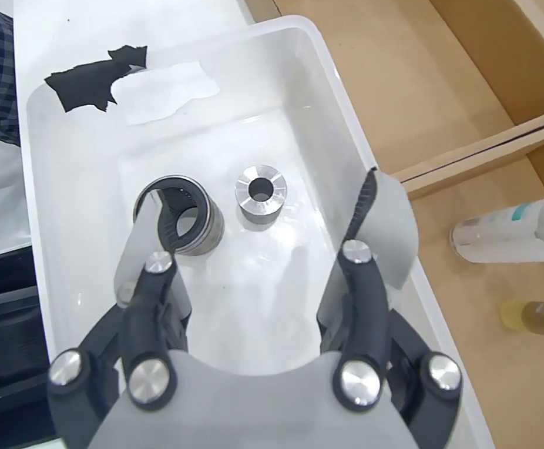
What's the range from the camera to the cardboard box @ (517, 372)? (in centimeters) Number only. 23.5
From this vantage point, how far off is point (325, 379)? (in centimeters) Number only. 6.3
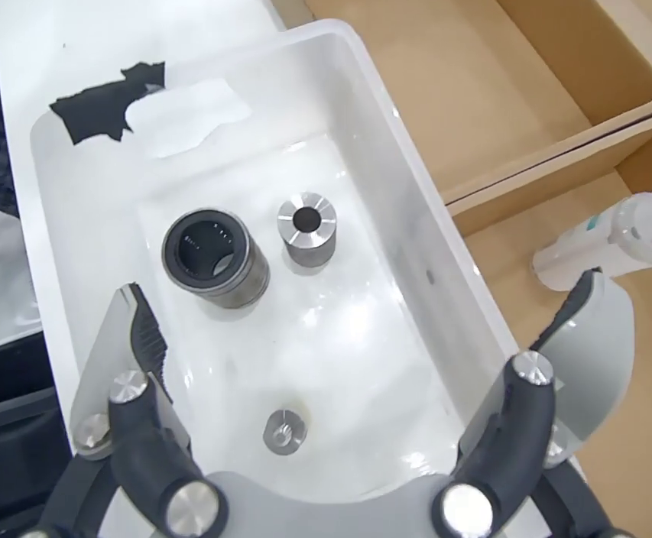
What's the range from the camera to the silver bushing @ (305, 232)? (in centimeters) Number only. 23.8
From this vantage point, how far off is point (344, 89)? (in centimeters) Number only. 24.6
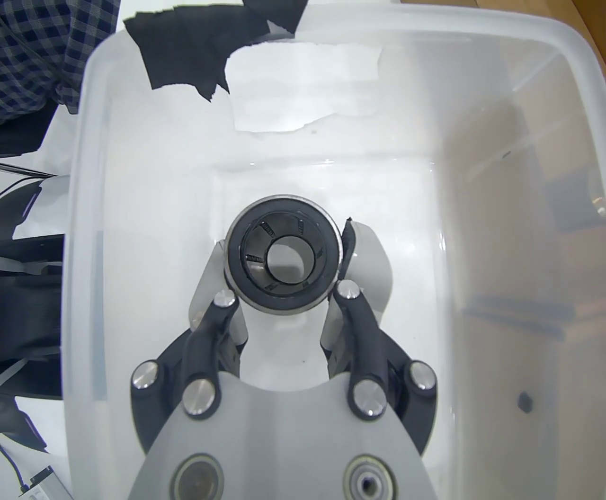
What's the range from the camera to the paper label @ (303, 90)? (in centimeters) Number only. 10.8
From this vantage point, how far off is point (82, 246)? (in centimeters) Number only. 7.7
